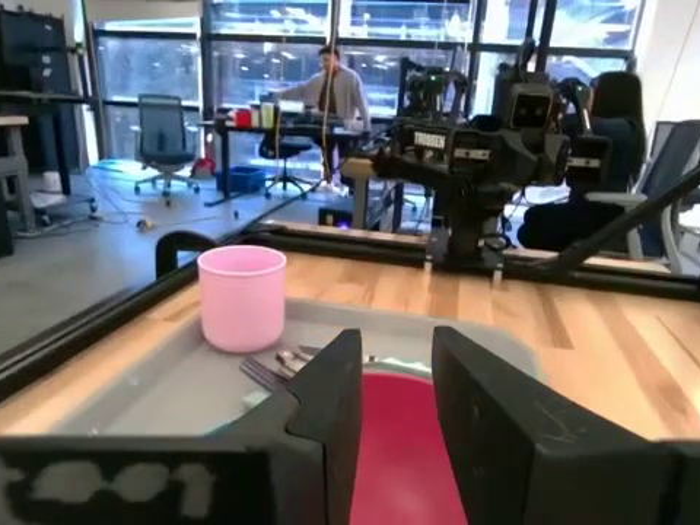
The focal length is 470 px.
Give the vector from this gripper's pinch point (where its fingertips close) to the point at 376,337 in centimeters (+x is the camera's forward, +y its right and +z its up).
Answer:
(41.6, 1.8, -6.3)

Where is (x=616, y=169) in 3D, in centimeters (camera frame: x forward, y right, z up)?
(171.3, 97.9, 34.1)

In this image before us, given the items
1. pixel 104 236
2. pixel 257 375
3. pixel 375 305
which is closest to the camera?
pixel 257 375

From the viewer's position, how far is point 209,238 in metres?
0.73

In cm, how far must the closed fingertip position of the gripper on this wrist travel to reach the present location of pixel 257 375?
34.5

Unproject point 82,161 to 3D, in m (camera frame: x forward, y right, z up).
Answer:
(4.718, -2.657, 1.005)

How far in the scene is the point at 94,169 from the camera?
5018 mm

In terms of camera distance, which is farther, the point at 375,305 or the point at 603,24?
the point at 603,24

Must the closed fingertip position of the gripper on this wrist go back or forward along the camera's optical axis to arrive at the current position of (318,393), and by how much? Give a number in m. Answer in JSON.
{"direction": "back", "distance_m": 0.036}

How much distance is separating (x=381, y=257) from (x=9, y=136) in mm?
3737

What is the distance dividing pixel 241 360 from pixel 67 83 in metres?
4.60

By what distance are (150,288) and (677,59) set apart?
4421 mm

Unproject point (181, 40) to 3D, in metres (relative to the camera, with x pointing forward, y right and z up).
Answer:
(4.664, -1.654, 2.183)

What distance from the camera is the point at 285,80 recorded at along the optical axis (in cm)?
464.3

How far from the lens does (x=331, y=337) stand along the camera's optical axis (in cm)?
51.9

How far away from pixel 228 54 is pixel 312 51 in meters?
0.84

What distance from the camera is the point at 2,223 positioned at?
10.278 ft

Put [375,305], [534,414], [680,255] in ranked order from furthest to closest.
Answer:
[680,255] → [375,305] → [534,414]

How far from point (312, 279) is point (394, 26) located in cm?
423.9

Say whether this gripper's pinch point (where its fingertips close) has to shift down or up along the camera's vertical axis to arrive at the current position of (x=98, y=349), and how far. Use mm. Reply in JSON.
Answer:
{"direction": "down", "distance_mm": 67}

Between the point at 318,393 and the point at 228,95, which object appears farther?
the point at 228,95

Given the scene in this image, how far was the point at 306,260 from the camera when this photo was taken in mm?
774

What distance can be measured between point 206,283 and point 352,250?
0.38 m

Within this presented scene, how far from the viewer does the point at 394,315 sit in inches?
21.27

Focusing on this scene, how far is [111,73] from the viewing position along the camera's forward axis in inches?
191.84

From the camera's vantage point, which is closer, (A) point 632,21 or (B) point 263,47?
(A) point 632,21

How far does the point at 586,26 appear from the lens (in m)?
3.91
